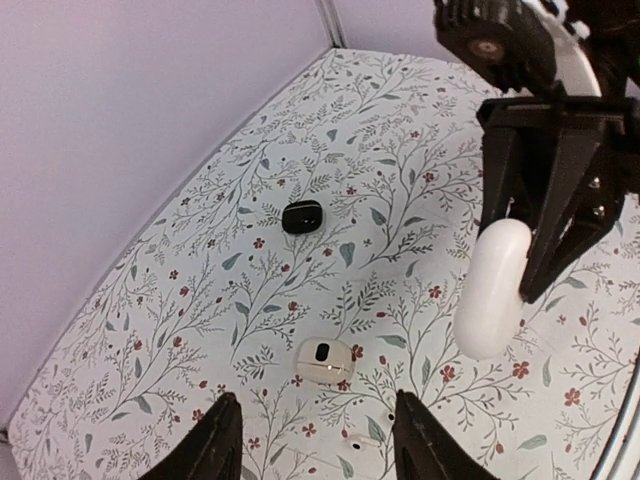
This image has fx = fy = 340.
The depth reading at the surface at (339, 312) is 36.5 centimeters.
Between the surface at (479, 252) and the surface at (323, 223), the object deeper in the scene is the surface at (323, 223).
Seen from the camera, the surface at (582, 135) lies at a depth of 11.5 centimeters.
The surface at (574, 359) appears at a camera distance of 25.3 centimeters.
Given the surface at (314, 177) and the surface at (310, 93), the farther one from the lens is the surface at (310, 93).
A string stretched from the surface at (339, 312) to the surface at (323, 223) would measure 12.5 centimeters.
